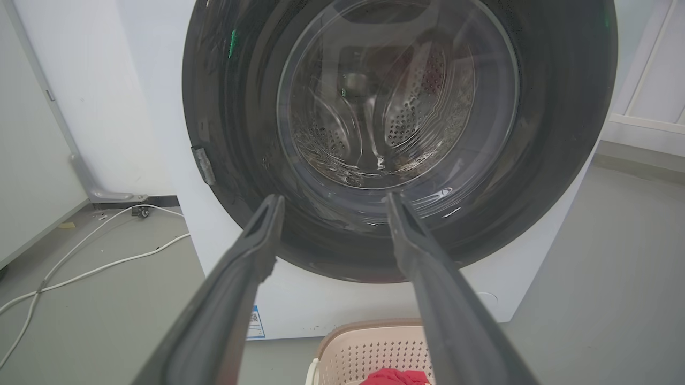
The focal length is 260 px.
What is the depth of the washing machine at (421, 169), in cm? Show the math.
Physical size ≈ 55.4 cm
Endpoints: (169, 169), (586, 169)
Size in pixels = 586 - 169 = 417 px
Depth = focal length * physical size / size in pixels = 260 * 55.4 / 417 = 34.5 cm
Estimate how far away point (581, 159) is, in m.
0.326
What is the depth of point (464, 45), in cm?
32.2
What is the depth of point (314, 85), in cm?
34.2
